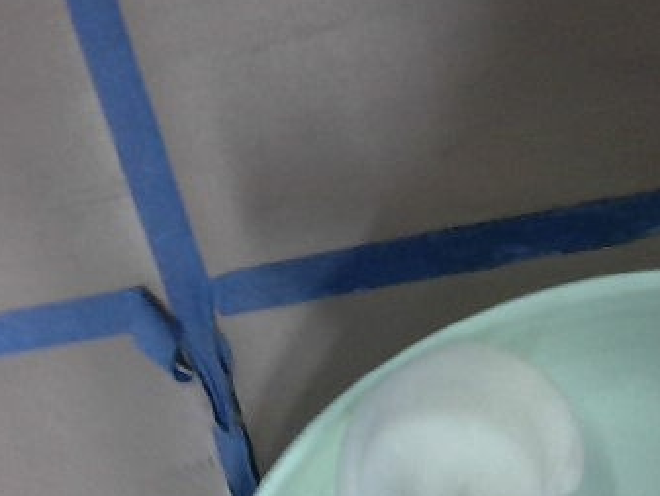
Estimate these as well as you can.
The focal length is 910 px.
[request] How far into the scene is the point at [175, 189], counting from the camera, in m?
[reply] ~0.187m
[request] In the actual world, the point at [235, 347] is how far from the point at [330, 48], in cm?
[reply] ~6.8cm
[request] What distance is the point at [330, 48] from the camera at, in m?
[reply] ~0.174m
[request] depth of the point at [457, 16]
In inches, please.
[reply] ~6.7in
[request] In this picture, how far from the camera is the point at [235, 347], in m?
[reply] ~0.199m
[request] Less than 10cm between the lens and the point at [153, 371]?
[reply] no
